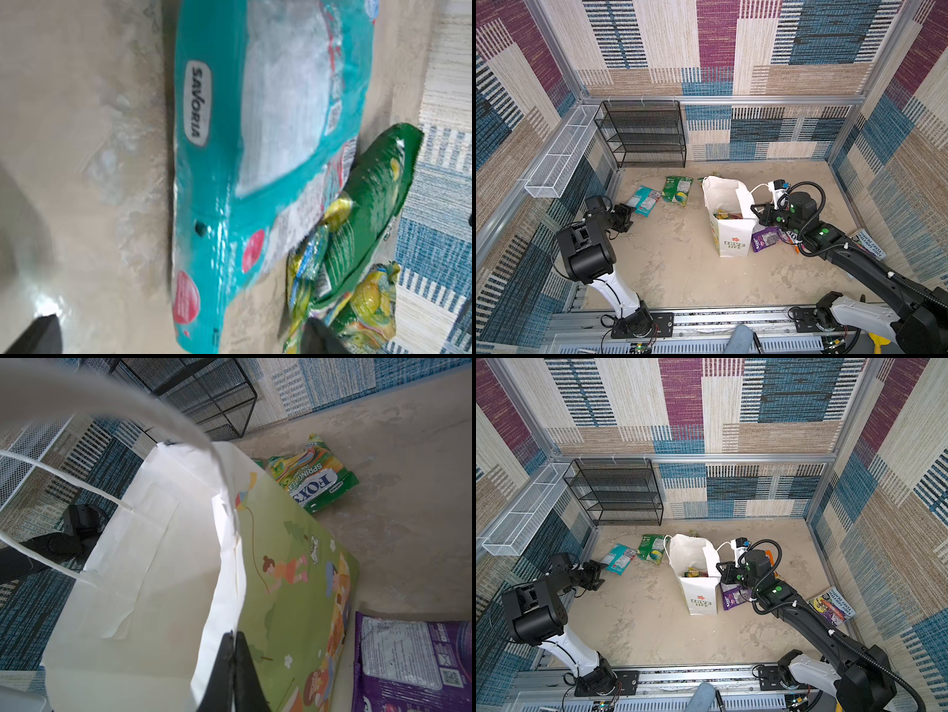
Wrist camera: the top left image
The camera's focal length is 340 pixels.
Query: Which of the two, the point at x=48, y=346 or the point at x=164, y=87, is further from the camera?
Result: The point at x=164, y=87
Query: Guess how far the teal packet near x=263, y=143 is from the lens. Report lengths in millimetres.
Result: 116 millimetres
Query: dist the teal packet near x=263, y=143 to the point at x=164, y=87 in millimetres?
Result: 38 millimetres
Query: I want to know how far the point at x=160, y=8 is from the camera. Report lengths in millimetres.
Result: 99 millimetres
